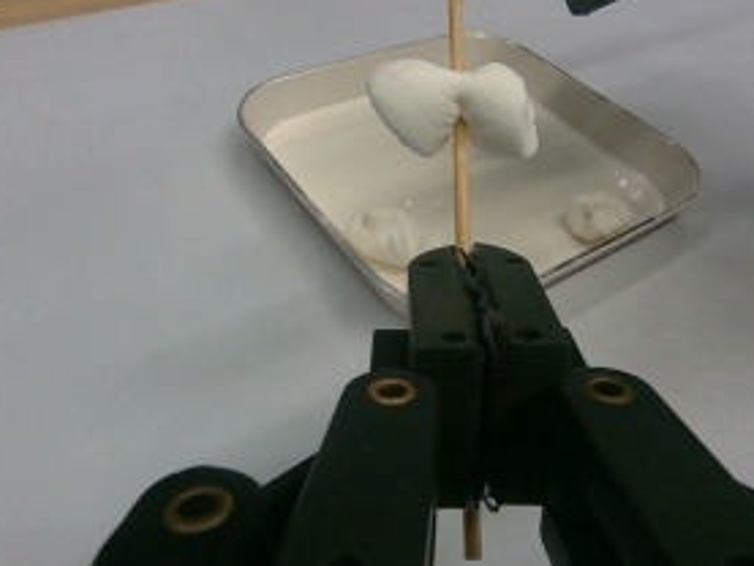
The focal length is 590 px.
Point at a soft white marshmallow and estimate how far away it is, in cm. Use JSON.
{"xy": [597, 216], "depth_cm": 21.4}
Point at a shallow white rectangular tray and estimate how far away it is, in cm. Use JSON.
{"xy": [341, 161], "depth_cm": 24.9}
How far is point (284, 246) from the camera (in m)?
0.216
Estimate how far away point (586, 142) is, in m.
0.271
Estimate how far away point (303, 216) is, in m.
0.227
